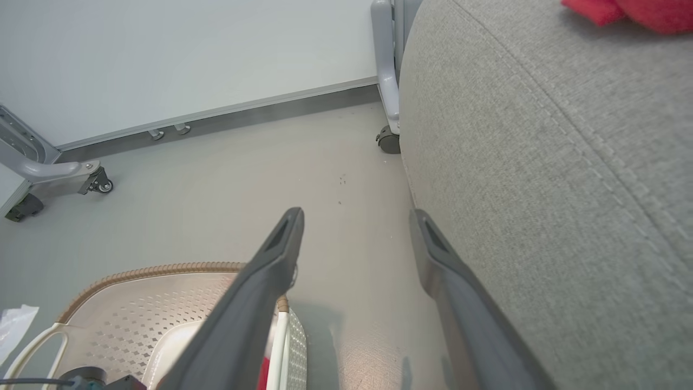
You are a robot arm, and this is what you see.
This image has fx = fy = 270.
Quick one: depth of the spot at (547, 124)?
roughly 12.7cm
how much behind the spot at (540, 249) is the spot at (83, 177)
roughly 53.2cm
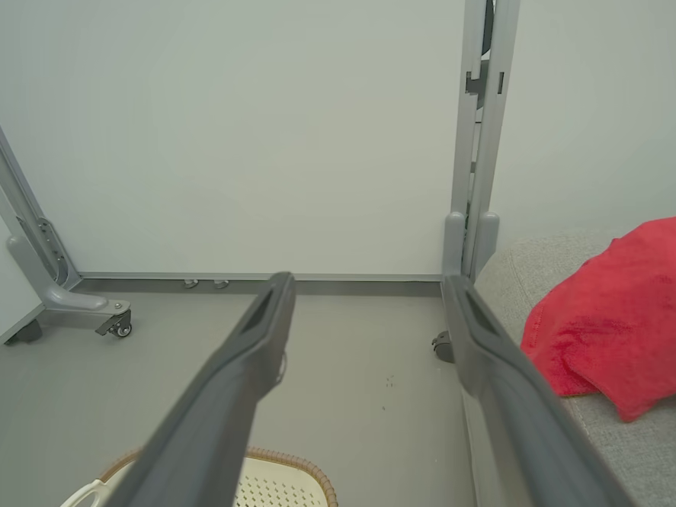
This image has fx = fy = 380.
Quick one: depth of the spot at (15, 123)?
roughly 79.8cm
how much behind the spot at (386, 34) is the spot at (535, 191)
roughly 10.0cm
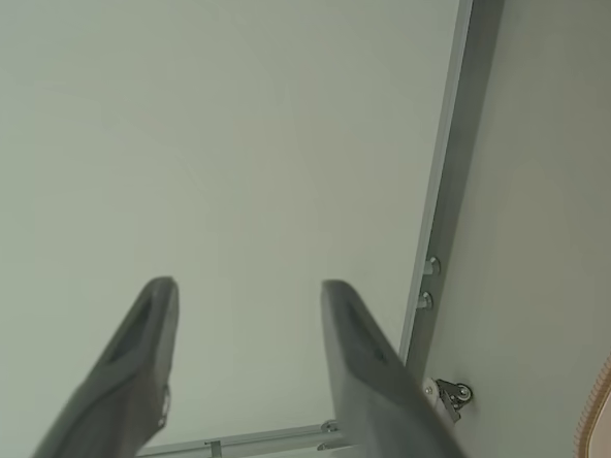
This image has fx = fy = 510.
Quick one: depth of the spot at (475, 279)?
roughly 92.7cm
how much behind the spot at (161, 27) is the spot at (471, 138)
roughly 23.0cm
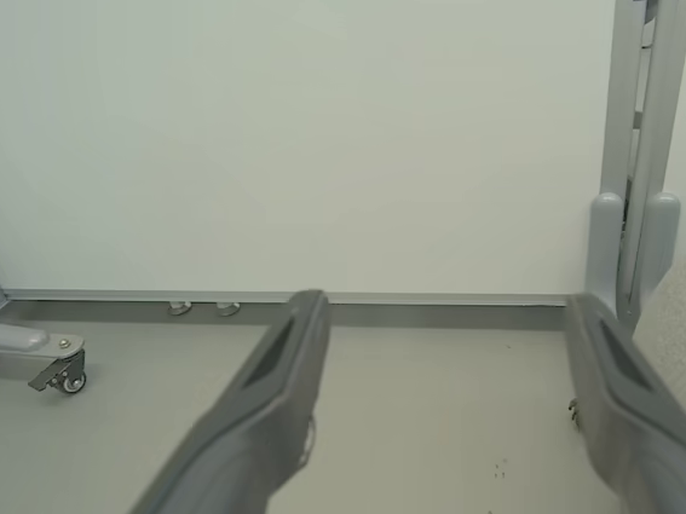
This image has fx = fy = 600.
Quick one: depth of the spot at (55, 433)?
roughly 86.1cm
how much behind the spot at (574, 26) is the spot at (509, 201)
roughly 12.7cm
